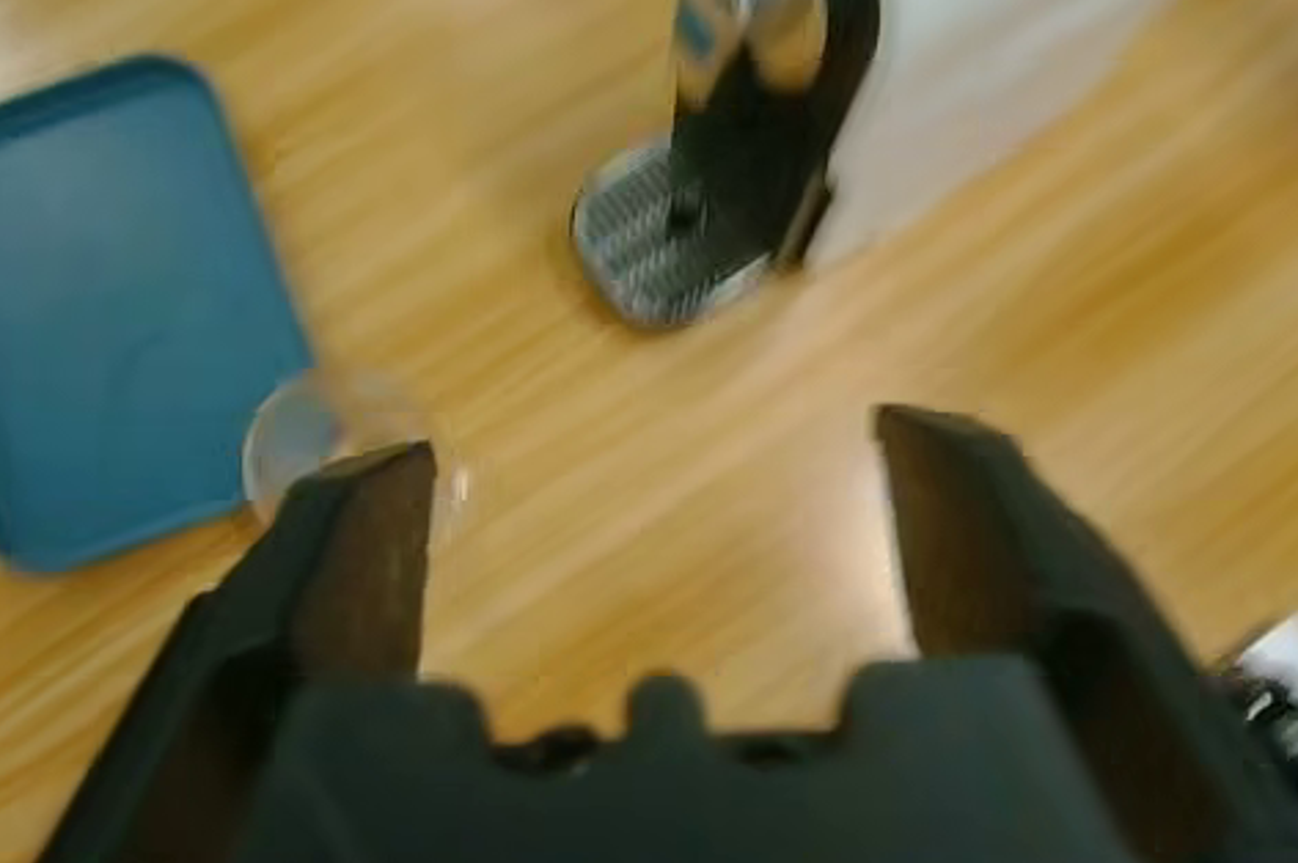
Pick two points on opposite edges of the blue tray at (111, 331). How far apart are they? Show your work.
Real size ≈ 23.0 cm
Edge pixels: (21, 96), (176, 525)
Size in the image = √((176 − 21)² + (525 − 96)²) = 456 px
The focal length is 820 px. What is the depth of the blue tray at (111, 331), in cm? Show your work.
Depth = focal length × real size / size in the image = 820 × 23.0 / 456 = 41.4 cm
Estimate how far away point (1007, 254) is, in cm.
42.1
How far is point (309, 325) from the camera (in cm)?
40.2
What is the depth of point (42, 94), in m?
0.40
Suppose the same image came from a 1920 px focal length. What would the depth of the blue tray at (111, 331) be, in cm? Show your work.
Depth = focal length × real size / size in the image = 1920 × 23.0 / 456 = 96.8 cm
